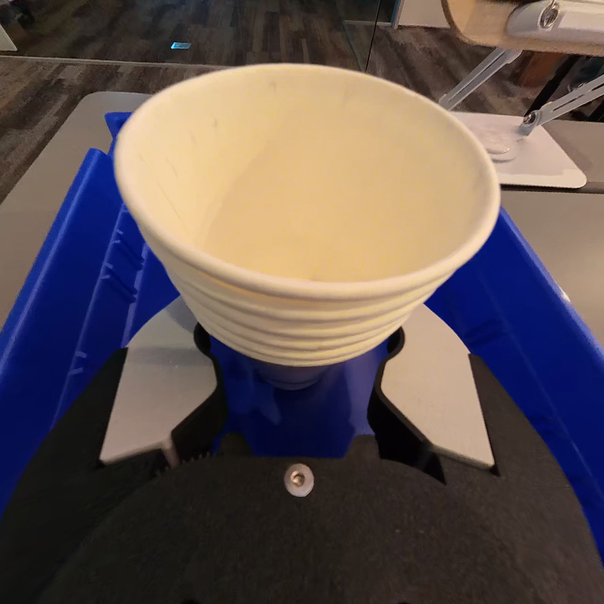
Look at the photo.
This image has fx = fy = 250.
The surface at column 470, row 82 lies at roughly 11.0 in from the camera.
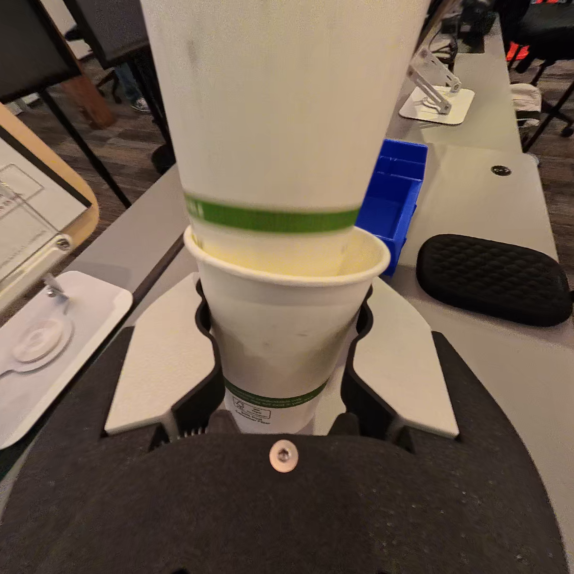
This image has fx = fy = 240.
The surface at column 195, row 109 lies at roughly 2.2 in from the camera.
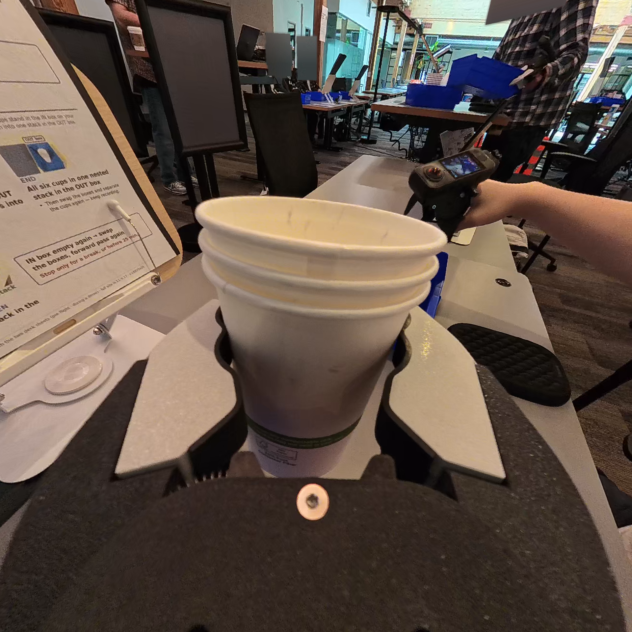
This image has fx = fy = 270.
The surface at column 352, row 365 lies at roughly 3.6 in from the camera.
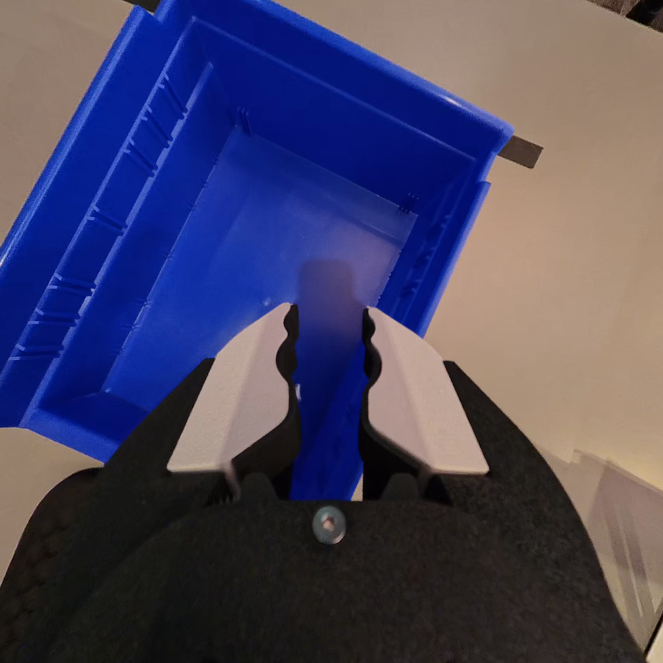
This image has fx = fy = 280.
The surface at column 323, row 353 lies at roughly 9.7 in from the camera.
